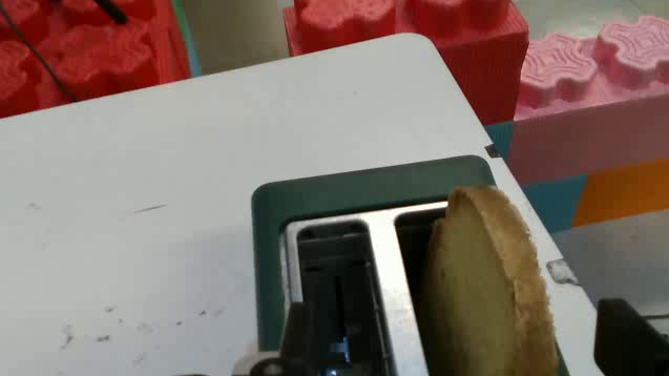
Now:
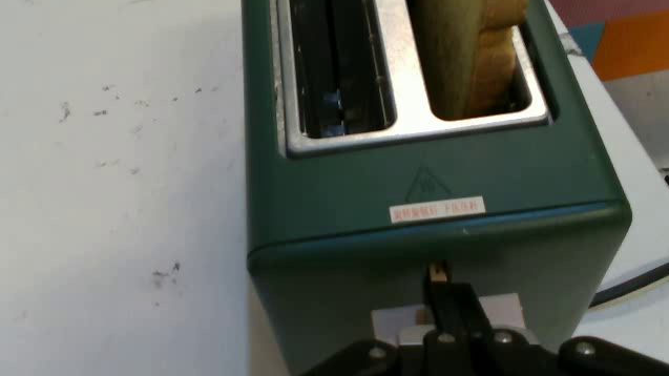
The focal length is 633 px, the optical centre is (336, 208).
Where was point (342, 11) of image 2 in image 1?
[351, 287]
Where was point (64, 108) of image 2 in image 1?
[66, 332]
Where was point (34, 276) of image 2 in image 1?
out of view
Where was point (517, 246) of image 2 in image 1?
out of view
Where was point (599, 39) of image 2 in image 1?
[582, 188]
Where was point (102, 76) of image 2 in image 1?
[105, 295]
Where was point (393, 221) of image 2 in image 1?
out of view
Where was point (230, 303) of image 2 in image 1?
out of view
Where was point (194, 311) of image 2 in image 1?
out of view
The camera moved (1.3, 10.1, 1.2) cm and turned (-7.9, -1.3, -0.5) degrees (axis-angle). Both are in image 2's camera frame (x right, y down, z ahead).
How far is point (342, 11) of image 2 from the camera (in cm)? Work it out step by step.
Same point in image 1: (351, 287)
Lens distortion: small
Corrected for the turn = (351, 287) rotated by (7.9, 1.3, 0.5) degrees = (365, 200)
Parallax in y = 200 - 11 = 189 px
Pixels from centre = 200 - 208 = -8 px
Depth = (focal length * move down - pixels from centre * move ahead) / parallax = (633 * 10.1 - (-8) * 1.2) / 189 = (6393.3 - (-9.6)) / 189 = 6402.9 / 189 = 33.9 cm
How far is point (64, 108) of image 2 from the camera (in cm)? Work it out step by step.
Same point in image 1: (66, 332)
Lens distortion: small
Corrected for the turn = (66, 332) rotated by (7.9, 1.3, 0.5) degrees = (87, 240)
Parallax in y = 240 - 108 = 132 px
Pixels from centre = 240 - 208 = 32 px
Depth = (focal length * move down - pixels from centre * move ahead) / parallax = (633 * 10.1 - 32 * 1.2) / 132 = (6393.3 - 38.4) / 132 = 6354.9 / 132 = 48.1 cm
